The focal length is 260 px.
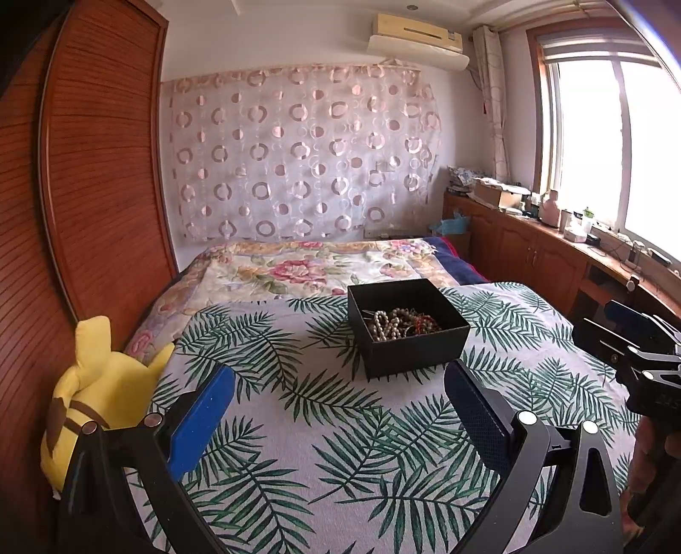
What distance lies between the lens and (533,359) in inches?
11.52

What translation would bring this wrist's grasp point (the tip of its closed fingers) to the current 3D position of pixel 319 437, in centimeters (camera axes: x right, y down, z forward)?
(-1.9, 10.7, 9.4)

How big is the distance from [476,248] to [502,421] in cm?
202.5

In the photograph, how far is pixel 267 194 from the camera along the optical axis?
76.41 inches

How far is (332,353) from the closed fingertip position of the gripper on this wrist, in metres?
0.21

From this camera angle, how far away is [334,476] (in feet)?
0.62

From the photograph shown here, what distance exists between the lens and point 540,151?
131.5 centimetres

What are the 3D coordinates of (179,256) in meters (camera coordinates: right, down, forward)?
(-1.434, -0.301, 2.018)

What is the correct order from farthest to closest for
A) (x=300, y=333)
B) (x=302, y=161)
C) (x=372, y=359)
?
(x=302, y=161) → (x=300, y=333) → (x=372, y=359)

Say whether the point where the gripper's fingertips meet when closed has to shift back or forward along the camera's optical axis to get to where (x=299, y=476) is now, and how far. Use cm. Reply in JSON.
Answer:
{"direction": "forward", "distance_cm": 5.6}

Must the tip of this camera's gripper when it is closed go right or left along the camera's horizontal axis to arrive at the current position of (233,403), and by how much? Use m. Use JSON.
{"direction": "left", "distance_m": 0.118}

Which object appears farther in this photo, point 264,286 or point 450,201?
point 450,201

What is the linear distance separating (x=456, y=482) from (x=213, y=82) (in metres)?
2.45

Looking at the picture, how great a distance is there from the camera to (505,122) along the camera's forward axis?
1529mm

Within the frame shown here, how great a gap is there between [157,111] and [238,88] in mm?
993

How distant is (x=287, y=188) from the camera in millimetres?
1944

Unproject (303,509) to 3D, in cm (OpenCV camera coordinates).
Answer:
(-3.0, 18.0, 15.7)

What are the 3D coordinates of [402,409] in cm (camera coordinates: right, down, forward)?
(6.6, 12.6, 25.2)

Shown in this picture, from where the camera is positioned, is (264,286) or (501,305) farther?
(264,286)

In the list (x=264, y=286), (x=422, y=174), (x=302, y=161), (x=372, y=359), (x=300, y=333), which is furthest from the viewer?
(x=422, y=174)

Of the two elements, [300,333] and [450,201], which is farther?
[450,201]

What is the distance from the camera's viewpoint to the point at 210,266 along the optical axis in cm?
114.8

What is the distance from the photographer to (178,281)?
105.7 cm

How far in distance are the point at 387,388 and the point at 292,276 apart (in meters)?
0.93

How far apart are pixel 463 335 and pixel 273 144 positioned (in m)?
2.00

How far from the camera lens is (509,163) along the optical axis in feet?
5.51

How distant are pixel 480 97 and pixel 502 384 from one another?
264.5 cm
